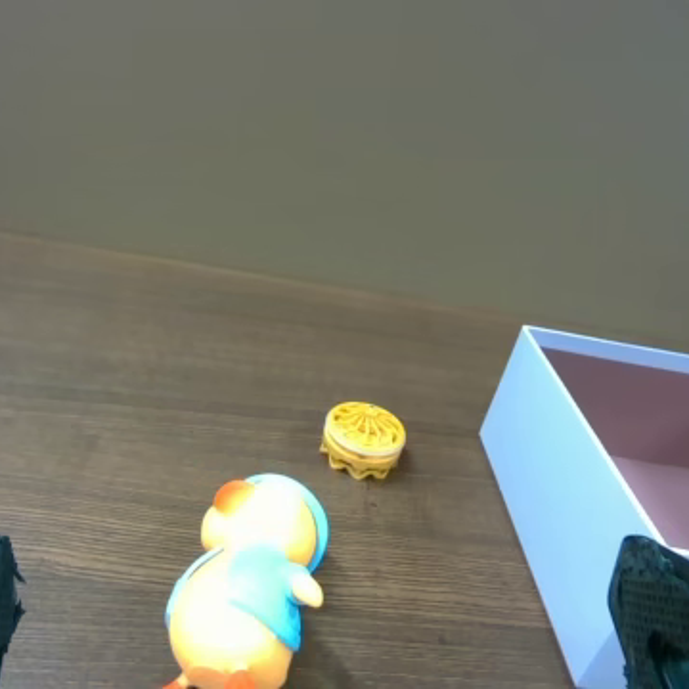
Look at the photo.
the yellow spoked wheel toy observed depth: 15.1 inches
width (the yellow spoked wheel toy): 1.9 inches
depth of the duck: 9.3 inches
